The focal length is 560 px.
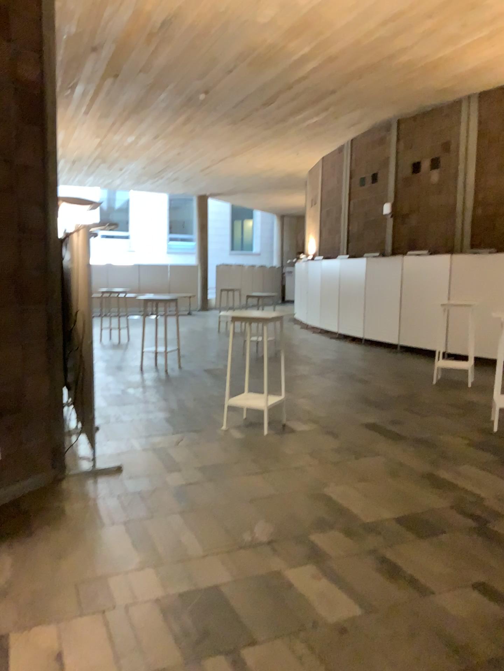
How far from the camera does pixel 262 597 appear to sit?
106 inches

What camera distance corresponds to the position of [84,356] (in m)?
4.52

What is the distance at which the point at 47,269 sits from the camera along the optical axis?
13.4 feet

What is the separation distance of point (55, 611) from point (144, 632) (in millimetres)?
462

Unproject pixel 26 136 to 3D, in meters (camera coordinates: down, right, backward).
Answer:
(-1.33, -1.55, -3.85)

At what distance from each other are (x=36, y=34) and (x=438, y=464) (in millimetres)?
4400

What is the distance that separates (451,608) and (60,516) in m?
2.35

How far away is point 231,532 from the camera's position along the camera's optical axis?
3355 millimetres

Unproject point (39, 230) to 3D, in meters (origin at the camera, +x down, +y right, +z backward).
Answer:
(-0.70, -1.51, -3.98)

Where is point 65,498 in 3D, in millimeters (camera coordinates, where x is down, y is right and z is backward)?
(1171, -1276, -3836)

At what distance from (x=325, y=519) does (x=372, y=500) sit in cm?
47

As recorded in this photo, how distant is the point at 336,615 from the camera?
8.37 feet

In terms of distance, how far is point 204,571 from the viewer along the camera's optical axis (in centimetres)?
292

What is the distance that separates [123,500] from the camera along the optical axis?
149 inches

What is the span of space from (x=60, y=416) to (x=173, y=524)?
1438mm

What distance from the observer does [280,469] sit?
14.5 feet

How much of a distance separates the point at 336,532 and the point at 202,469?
1.39m

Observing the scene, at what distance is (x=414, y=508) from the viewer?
3719 millimetres
